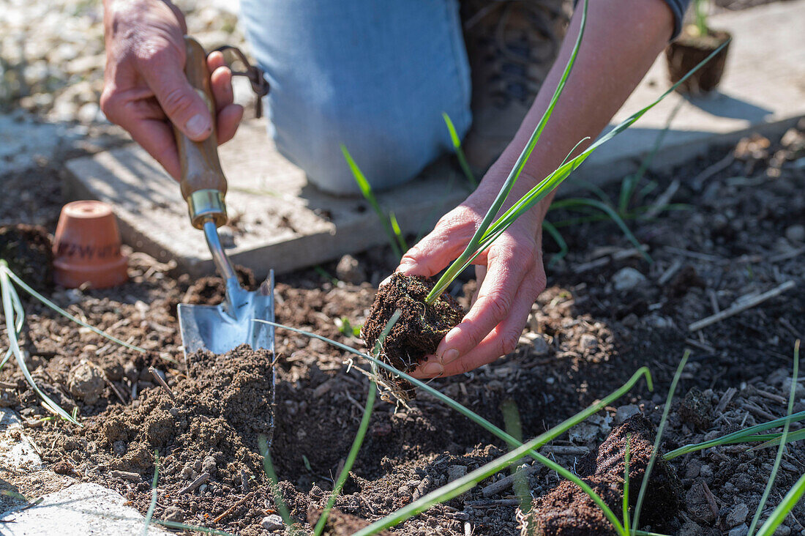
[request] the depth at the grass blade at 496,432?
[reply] 567 millimeters
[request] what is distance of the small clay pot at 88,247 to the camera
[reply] 886 millimeters
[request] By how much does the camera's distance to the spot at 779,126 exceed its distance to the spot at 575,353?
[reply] 392 millimeters
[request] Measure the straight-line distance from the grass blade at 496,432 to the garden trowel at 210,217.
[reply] 345 millimeters
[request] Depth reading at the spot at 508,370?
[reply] 799 millimeters
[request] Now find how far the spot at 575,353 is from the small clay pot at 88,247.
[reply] 437 millimeters
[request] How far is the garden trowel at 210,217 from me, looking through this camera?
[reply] 806 millimeters
